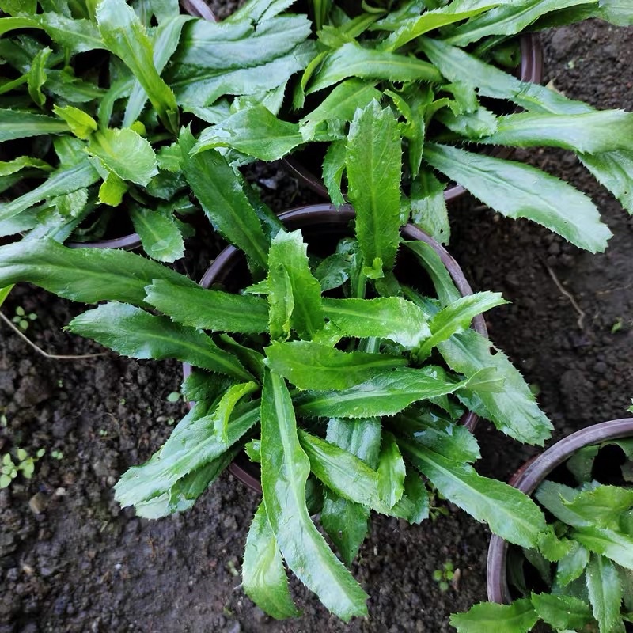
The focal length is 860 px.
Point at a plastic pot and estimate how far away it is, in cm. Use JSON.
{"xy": [325, 228], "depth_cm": 63.9}
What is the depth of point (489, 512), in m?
0.554
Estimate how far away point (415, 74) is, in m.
0.621
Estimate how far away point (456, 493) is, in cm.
56.6
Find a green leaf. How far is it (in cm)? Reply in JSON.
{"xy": [294, 509], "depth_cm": 53.8}
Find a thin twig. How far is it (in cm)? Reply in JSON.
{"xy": [569, 297], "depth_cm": 73.0}
